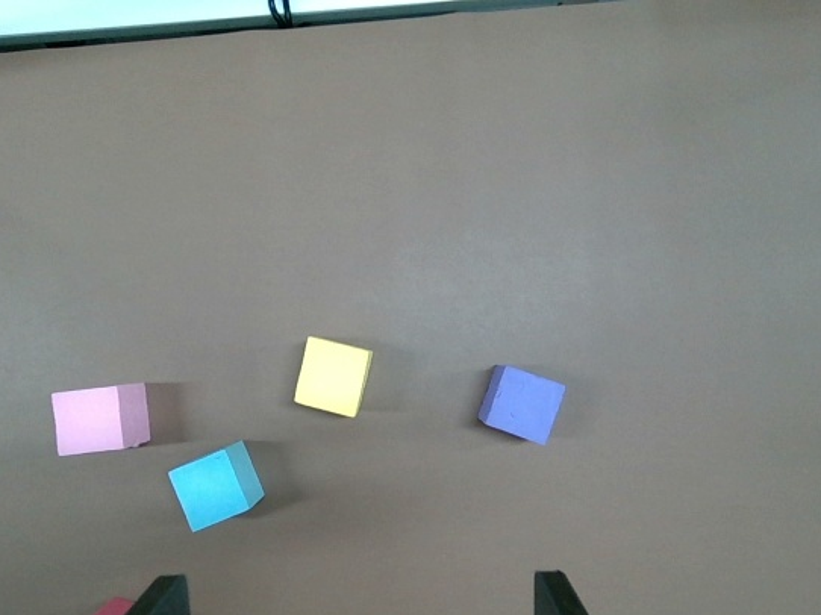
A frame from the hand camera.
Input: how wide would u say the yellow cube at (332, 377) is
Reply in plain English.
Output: Approximately 58 millimeters.
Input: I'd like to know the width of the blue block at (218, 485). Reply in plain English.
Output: About 73 millimeters across.
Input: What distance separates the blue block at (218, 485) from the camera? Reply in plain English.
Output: That's 537 millimeters.
